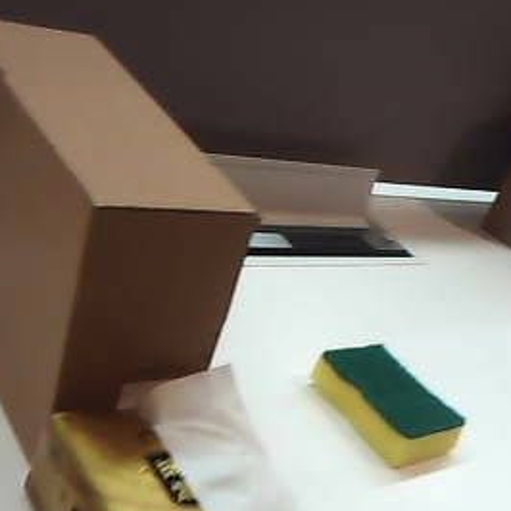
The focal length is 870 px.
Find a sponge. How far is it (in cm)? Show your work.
Location: (400, 417)
Edges: (335, 350), (438, 454)
Apparent size = √((438 - 335)² + (454 - 350)²) = 146 px
Actual size ≈ 11.0 cm
Depth = focal length × actual size / apparent size = 870 × 11.0 / 146 = 65.5 cm
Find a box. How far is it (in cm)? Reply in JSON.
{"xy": [93, 235], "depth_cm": 40.6}
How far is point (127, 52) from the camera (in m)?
0.766
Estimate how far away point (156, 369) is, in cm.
48.2
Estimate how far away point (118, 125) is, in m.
0.478
